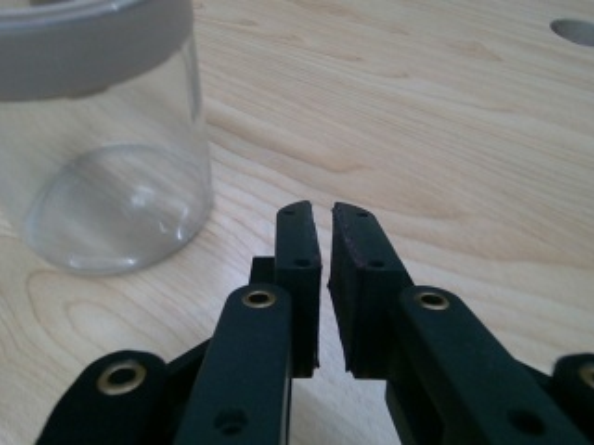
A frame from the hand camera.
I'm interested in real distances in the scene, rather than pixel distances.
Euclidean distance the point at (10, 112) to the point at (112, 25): 1.3 inches
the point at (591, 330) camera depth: 5.9 inches
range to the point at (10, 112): 3.7 inches
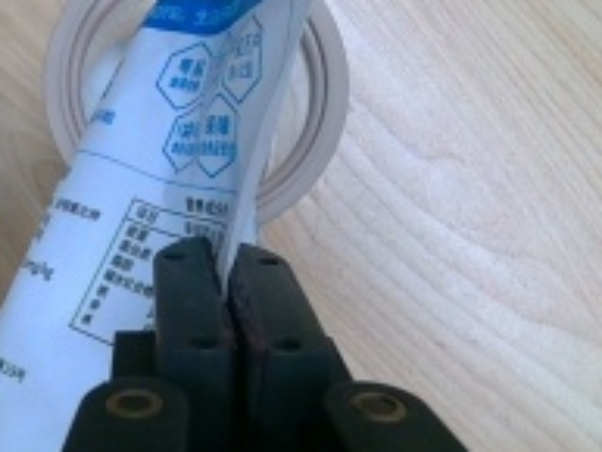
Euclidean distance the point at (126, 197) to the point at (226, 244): 1.3 inches
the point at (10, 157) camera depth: 9.8 inches
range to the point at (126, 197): 5.3 inches
